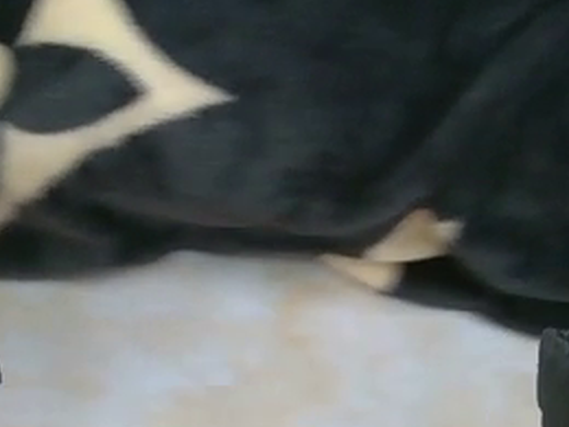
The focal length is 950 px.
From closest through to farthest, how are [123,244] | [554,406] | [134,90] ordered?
1. [554,406]
2. [134,90]
3. [123,244]

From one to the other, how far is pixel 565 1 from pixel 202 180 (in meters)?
0.137

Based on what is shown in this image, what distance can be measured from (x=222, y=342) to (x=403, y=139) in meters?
0.114

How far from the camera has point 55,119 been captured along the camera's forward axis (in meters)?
0.311

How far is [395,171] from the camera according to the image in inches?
13.35

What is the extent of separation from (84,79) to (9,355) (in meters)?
0.114

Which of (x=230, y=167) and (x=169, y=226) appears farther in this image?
(x=169, y=226)

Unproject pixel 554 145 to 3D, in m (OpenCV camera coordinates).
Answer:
(0.098, -0.025, 0.349)

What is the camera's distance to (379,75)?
12.54 inches

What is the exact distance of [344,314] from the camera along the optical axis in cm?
40.5

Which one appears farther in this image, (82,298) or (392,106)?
(82,298)

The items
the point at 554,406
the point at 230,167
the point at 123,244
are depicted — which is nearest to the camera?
the point at 554,406

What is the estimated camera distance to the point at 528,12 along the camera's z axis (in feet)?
1.040

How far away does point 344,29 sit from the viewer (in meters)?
0.311

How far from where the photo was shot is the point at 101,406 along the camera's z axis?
34.8cm

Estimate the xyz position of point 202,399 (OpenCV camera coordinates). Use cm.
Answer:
(-3.2, 7.1, 36.1)

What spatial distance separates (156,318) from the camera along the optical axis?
1.246 feet

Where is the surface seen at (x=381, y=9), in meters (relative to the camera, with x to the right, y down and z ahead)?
(0.031, -0.066, 0.310)

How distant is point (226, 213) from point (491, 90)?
0.340ft

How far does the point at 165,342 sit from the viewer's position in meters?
0.374

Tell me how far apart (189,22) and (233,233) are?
117 mm

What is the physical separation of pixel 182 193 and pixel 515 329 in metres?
0.173
